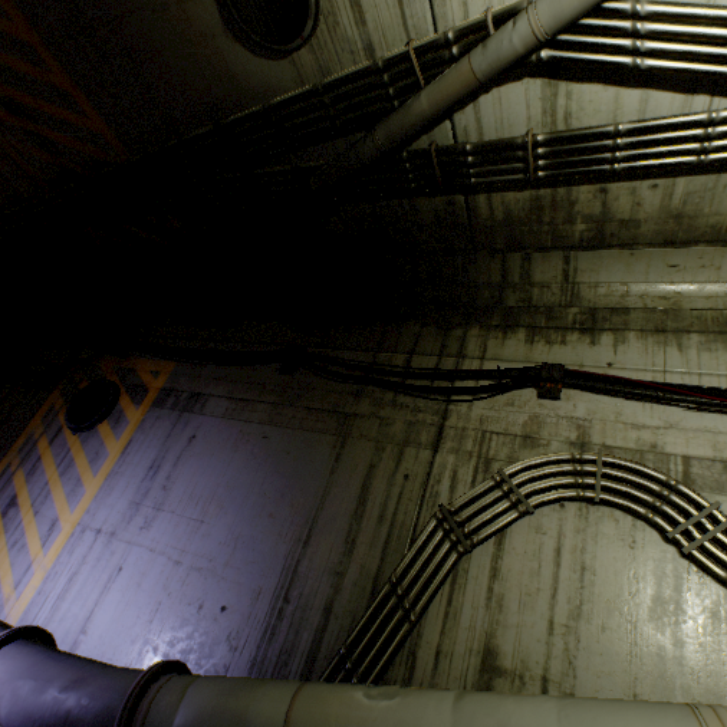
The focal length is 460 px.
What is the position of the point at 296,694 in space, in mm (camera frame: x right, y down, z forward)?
(-373, 1858, 2518)

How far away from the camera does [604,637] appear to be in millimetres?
3125

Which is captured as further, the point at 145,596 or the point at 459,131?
the point at 145,596

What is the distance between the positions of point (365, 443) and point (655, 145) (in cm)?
357

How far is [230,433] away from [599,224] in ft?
14.7

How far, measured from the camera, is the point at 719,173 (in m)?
3.73

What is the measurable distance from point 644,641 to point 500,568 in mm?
1024

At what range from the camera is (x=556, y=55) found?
331 centimetres

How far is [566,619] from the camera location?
3253mm

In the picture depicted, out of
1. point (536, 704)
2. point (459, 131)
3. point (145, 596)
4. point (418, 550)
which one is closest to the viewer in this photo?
point (536, 704)

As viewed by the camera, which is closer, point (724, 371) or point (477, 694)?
point (477, 694)

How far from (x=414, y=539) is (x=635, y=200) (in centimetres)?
360

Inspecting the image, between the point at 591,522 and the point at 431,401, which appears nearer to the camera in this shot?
the point at 591,522

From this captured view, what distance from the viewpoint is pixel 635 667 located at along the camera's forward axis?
298 centimetres

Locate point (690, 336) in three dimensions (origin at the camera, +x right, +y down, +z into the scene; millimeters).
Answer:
(3035, -237, 4227)

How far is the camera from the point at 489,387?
451 centimetres

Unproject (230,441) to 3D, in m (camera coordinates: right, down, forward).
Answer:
(-1.53, 0.91, 5.29)

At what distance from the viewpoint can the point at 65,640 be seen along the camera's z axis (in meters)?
4.48

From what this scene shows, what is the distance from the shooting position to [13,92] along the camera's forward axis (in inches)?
214

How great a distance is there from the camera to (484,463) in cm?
415

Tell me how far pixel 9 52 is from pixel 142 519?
5.13m

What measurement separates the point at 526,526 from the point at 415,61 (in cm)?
380

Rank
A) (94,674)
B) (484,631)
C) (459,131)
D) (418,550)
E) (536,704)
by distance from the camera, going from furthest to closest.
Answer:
(459,131)
(418,550)
(484,631)
(94,674)
(536,704)
